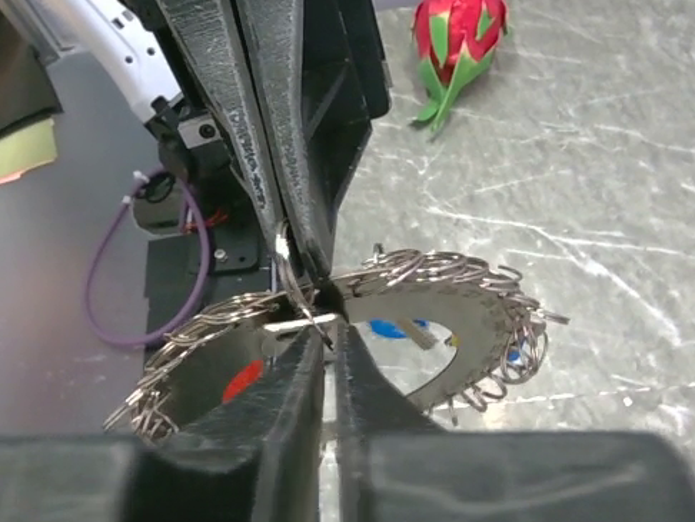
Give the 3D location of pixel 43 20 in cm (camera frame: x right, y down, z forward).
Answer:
(-38.1, -30.1, 70.1)

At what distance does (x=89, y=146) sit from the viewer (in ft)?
2.134

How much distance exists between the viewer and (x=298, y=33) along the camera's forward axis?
146mm

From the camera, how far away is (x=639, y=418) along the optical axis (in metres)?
0.444

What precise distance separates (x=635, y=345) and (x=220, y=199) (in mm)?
404

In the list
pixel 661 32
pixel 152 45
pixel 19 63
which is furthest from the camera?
pixel 19 63

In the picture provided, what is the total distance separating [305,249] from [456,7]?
0.510 meters

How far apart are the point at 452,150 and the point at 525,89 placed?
0.118 metres

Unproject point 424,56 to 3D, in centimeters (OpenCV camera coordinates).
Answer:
(8.1, -21.7, 59.6)

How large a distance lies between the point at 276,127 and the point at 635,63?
61.6cm

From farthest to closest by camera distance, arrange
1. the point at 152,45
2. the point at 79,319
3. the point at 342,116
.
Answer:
the point at 79,319 > the point at 152,45 > the point at 342,116

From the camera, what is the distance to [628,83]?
0.610 metres

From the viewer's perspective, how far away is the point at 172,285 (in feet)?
1.789

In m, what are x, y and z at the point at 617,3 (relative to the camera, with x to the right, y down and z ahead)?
(0.324, -0.309, 0.671)

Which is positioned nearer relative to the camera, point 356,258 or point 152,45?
point 152,45

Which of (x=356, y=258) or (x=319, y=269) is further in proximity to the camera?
(x=356, y=258)

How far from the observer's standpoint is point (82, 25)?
1.405 feet

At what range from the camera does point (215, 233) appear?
1.851 feet

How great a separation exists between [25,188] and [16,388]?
239mm

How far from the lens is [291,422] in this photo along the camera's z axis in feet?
0.272

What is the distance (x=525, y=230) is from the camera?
0.537 meters

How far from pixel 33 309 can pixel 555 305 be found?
50.0 cm
